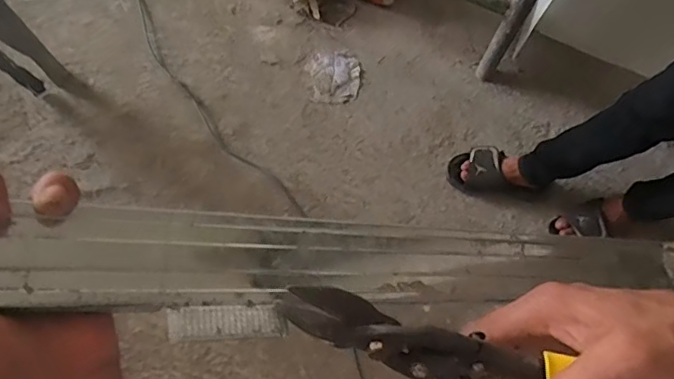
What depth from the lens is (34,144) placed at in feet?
4.983

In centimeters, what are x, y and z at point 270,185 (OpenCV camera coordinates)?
(-18.5, -1.1, 149.0)

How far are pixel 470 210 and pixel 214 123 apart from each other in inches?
29.94

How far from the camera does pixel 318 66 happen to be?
5.215 feet

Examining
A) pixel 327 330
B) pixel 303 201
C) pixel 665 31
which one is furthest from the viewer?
pixel 303 201

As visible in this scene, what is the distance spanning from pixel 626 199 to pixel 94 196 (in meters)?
1.499

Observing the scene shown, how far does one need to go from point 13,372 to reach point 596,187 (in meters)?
1.602

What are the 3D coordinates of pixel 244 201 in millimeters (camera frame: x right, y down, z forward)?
(-260, 35, 1505)

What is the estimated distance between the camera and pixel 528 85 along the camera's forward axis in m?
1.633

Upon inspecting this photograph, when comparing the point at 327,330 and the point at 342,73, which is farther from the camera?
the point at 342,73

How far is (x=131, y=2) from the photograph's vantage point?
5.408ft

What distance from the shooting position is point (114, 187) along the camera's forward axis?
152.3 centimetres

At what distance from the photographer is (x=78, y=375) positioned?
0.241 meters

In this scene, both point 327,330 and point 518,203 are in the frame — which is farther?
point 518,203

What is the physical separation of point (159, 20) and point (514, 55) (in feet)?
3.505

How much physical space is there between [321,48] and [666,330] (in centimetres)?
145.2

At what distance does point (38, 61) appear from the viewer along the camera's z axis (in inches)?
57.69

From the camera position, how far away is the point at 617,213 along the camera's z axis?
1355mm

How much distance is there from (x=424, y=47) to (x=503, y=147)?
37.4 cm

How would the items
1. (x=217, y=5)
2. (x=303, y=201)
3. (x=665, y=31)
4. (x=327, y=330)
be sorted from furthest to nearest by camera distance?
(x=217, y=5) > (x=303, y=201) > (x=665, y=31) > (x=327, y=330)

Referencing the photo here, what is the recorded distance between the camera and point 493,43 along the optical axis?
1.425 meters

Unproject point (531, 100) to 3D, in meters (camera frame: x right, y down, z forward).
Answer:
(0.583, -0.266, 1.600)

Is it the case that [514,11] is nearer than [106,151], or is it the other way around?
[514,11]
